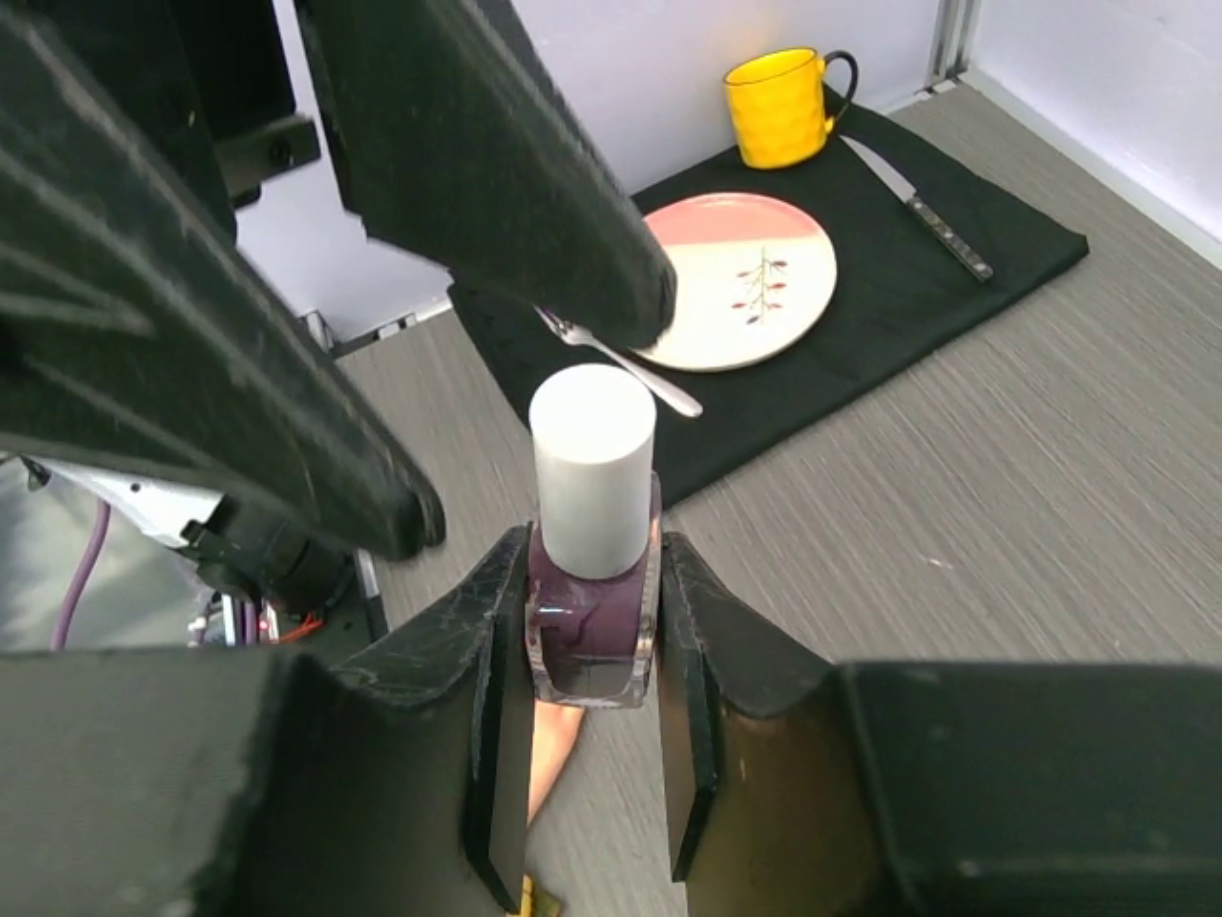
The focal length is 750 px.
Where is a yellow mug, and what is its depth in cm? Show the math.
Position in the image: (774, 90)
Endpoints: (784, 50), (810, 155)
Apparent span = sqrt((810 - 784)**2 + (155 - 50)**2) = 108 px
Physical span ~ 10.2 cm
Distance = focal length * physical span / apparent span = 750 * 10.2 / 108 = 70.8 cm
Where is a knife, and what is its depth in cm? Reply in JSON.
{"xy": [881, 167], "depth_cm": 69.4}
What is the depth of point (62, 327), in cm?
9.4
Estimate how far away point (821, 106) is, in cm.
70.2
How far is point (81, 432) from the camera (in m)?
0.100
